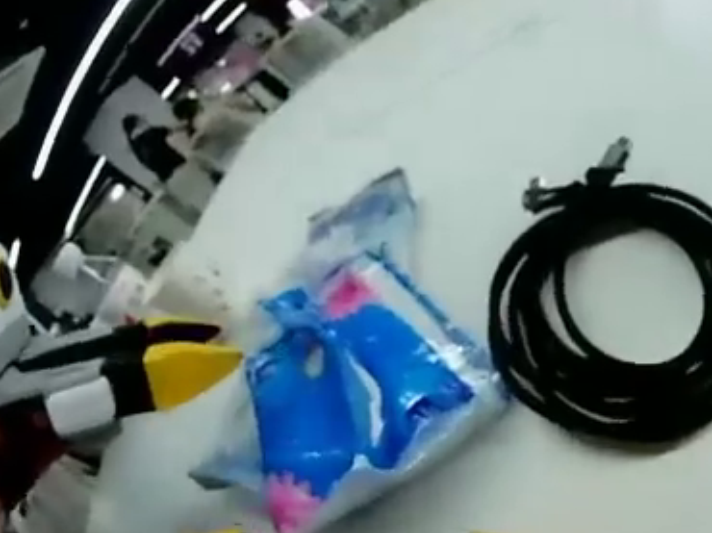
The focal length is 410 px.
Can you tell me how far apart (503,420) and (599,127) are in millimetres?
177

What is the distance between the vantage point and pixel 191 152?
3096mm

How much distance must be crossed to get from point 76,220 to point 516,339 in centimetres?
540.3

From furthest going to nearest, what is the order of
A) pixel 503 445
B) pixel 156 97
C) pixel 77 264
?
pixel 156 97
pixel 77 264
pixel 503 445

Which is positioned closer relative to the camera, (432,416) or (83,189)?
(432,416)

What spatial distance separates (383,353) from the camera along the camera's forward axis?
174 millimetres

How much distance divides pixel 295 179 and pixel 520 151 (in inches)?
13.02

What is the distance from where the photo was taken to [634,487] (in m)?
0.091

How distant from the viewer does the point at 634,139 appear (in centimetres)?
17.7

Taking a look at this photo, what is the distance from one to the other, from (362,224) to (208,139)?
278.2 centimetres

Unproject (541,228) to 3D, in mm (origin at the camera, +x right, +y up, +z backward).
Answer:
(83, 20, -170)

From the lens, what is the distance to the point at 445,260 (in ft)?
0.724

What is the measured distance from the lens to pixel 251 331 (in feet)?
1.092

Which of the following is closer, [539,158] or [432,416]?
[432,416]

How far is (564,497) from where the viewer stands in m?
0.105

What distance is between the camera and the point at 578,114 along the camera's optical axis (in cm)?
22.0

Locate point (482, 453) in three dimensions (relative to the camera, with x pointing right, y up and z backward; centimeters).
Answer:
(4.8, -6.9, -13.7)
